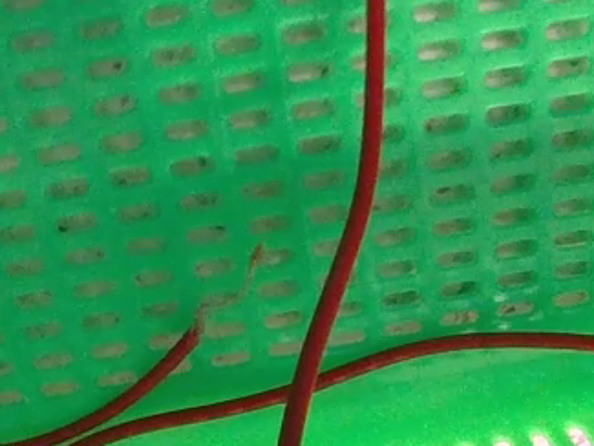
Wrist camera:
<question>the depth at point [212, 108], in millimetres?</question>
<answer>approximately 130 millimetres</answer>
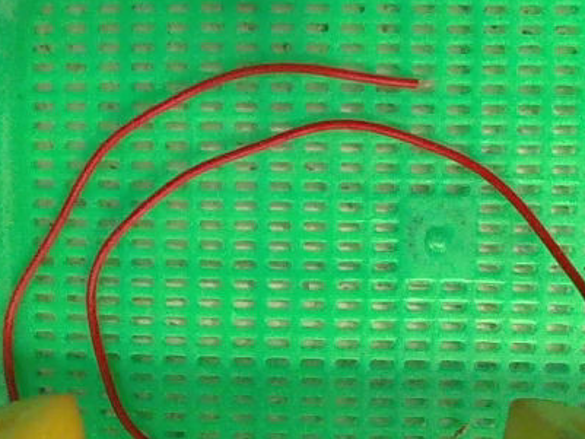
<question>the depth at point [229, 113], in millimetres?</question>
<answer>approximately 189 millimetres</answer>
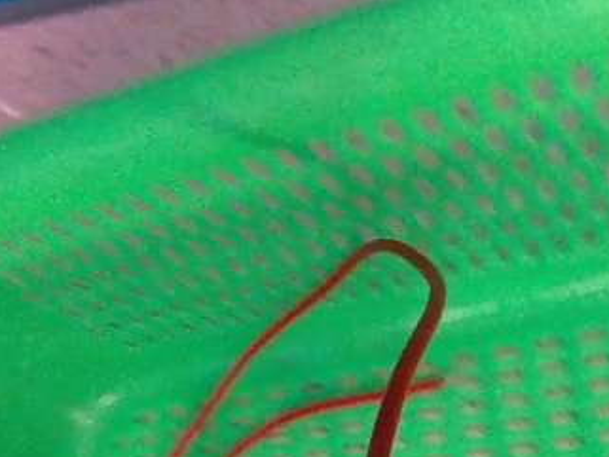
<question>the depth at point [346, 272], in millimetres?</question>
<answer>approximately 190 millimetres</answer>
